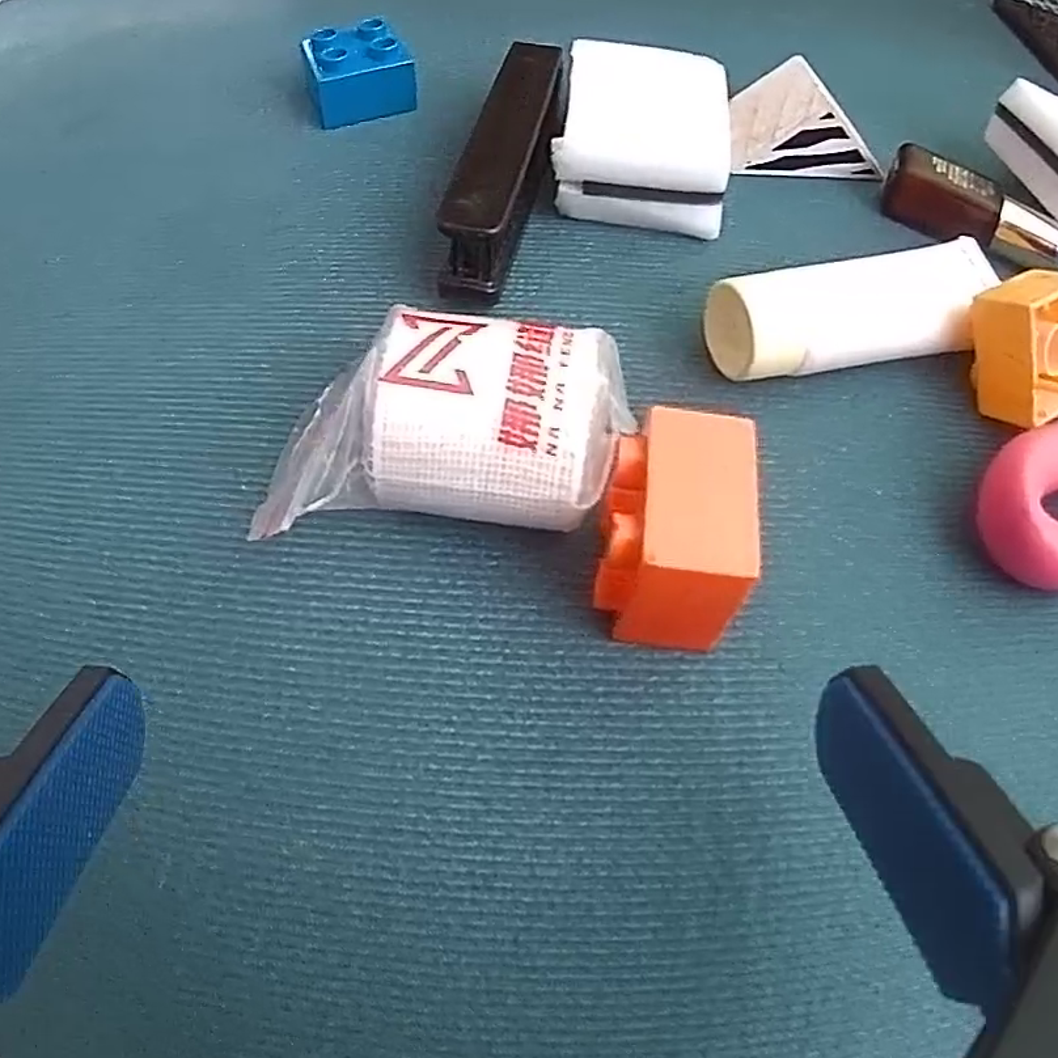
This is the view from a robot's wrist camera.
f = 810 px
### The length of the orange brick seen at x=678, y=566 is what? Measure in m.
0.042

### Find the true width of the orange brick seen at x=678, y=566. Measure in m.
0.025

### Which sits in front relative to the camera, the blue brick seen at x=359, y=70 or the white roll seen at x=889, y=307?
white roll

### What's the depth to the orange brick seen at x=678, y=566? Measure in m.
0.118

